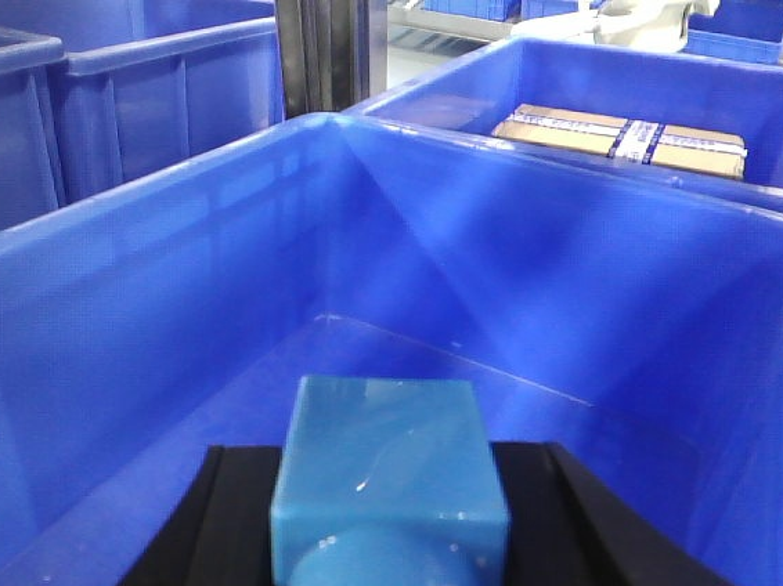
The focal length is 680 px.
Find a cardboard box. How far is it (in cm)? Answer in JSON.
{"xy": [674, 145], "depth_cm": 71.7}
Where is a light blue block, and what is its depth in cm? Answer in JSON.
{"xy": [390, 517], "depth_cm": 8.7}
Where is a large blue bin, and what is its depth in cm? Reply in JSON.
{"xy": [627, 324], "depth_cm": 44.0}
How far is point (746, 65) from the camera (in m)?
0.752
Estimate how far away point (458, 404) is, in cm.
10.9
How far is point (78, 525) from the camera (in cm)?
35.0
